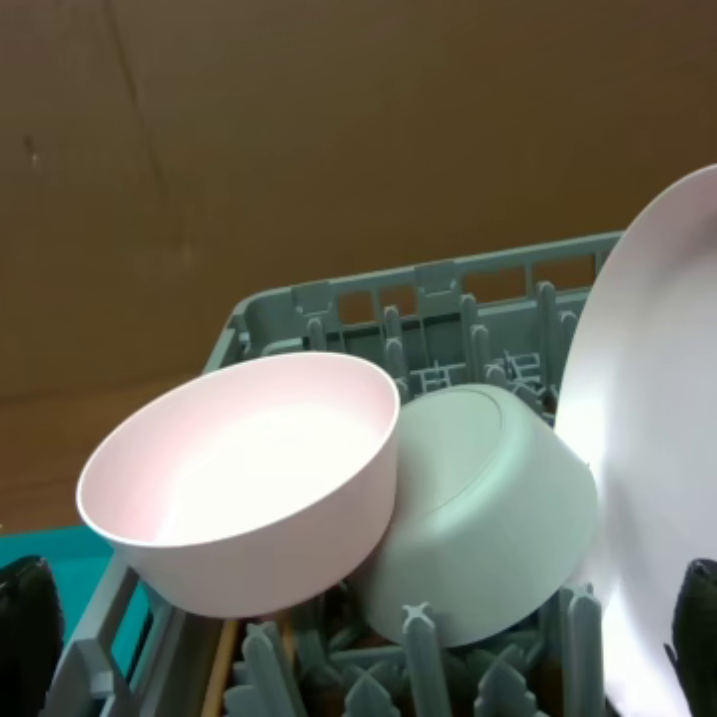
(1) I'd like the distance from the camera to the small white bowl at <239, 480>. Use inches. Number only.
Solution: 10.3
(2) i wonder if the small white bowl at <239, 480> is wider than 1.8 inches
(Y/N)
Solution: Y
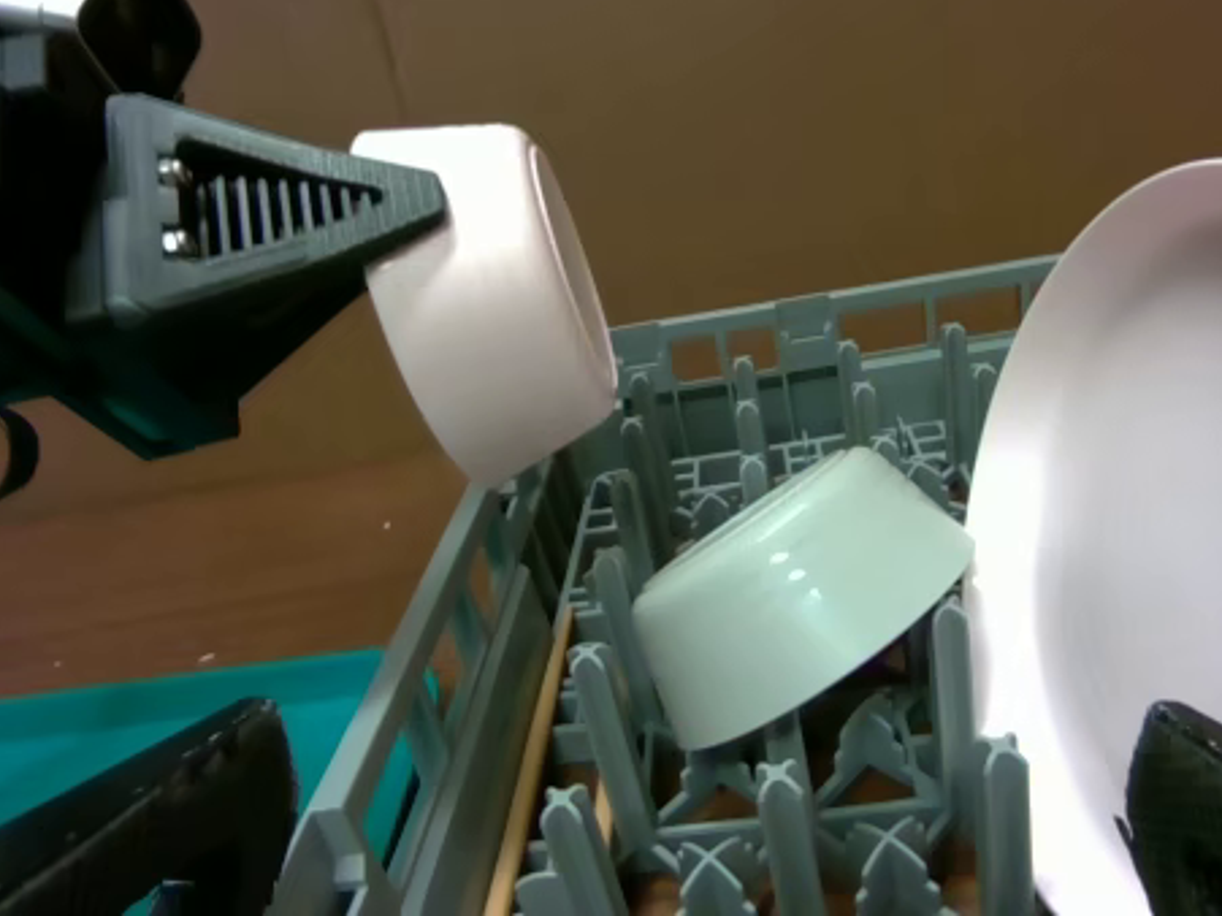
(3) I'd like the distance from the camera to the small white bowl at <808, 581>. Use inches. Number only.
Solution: 9.4
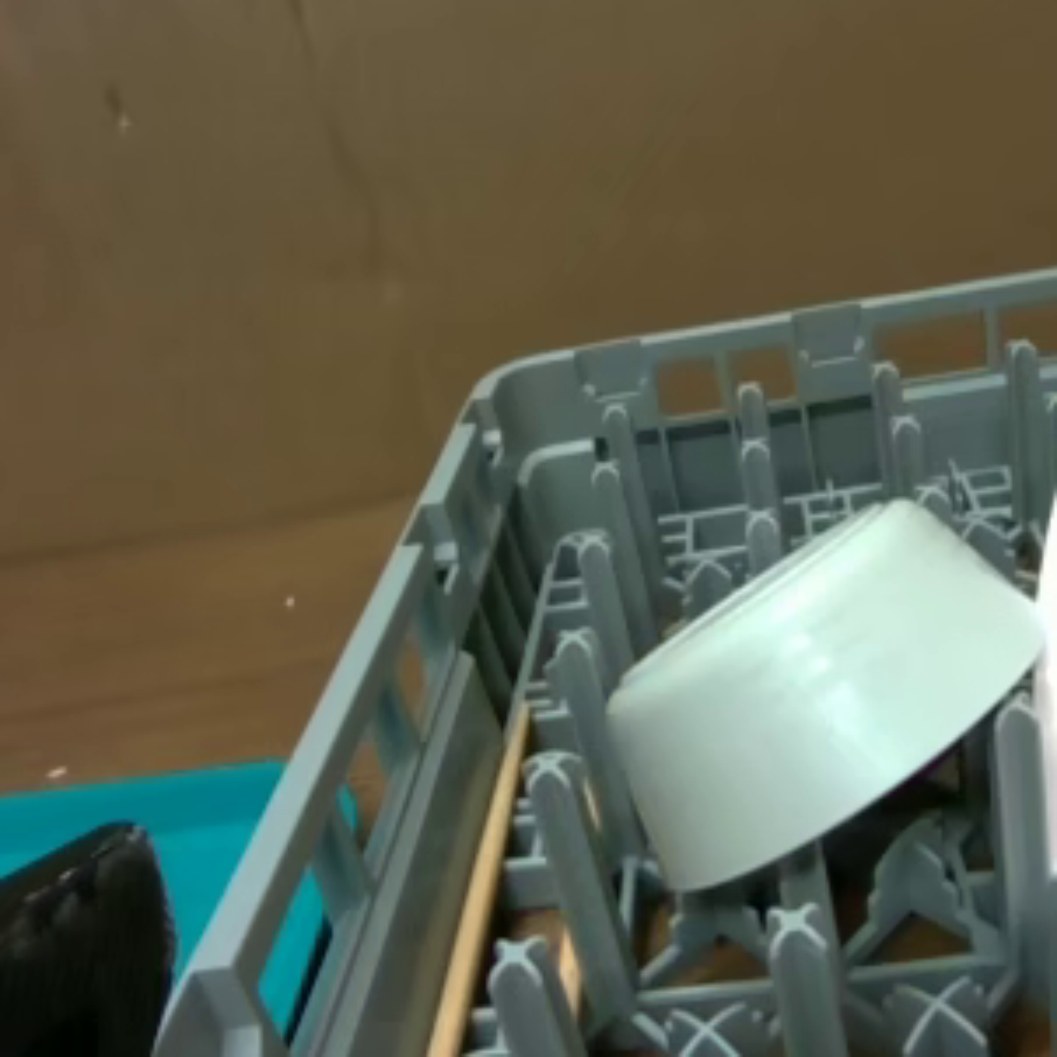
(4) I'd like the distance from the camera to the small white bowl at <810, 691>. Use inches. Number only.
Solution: 9.4
